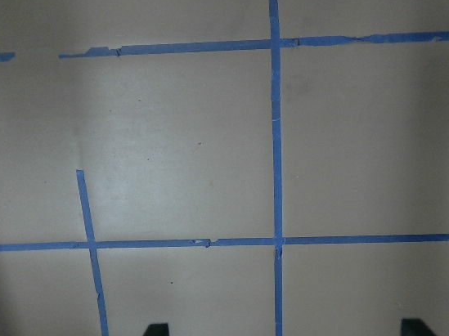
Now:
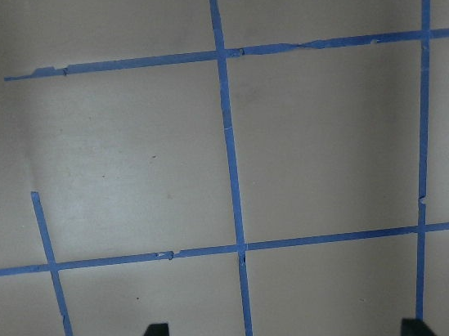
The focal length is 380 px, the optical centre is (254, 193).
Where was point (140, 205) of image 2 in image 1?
[181, 191]
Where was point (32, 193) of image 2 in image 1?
[77, 171]
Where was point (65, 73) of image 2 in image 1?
[118, 54]
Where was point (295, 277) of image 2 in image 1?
[331, 275]
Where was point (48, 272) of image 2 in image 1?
[87, 250]
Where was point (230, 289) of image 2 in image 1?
[263, 282]
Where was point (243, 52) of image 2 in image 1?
[298, 43]
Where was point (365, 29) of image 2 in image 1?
[427, 25]
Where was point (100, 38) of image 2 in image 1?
[155, 20]
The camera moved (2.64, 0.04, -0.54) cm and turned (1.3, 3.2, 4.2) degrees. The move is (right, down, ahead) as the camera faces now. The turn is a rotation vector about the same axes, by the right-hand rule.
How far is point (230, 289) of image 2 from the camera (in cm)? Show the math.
In image 1: (263, 282)
Lens distortion: small
With the camera's turn undone = (263, 282) rotated by (-1.3, -3.2, -4.2) degrees = (249, 291)
Shift in x = 249 - 230 = 19 px
Pixels from centre = 249 - 254 = -5 px
Depth = (focal length * move right - pixels from centre * move ahead) / shift = (380 * 2.64 - (-5) * (-0.54)) / 19 = (1003.2 - 2.7) / 19 = 1000.5 / 19 = 52.7 cm
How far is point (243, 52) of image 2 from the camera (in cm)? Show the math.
In image 1: (298, 43)
Lens distortion: small
With the camera's turn undone = (298, 43) rotated by (-1.3, -3.2, -4.2) degrees = (266, 51)
Shift in x = 266 - 243 = 23 px
Pixels from centre = 266 - 254 = 12 px
Depth = (focal length * move right - pixels from centre * move ahead) / shift = (380 * 2.64 - 12 * (-0.54)) / 23 = (1003.2 - (-6.48)) / 23 = 1009.68 / 23 = 43.9 cm
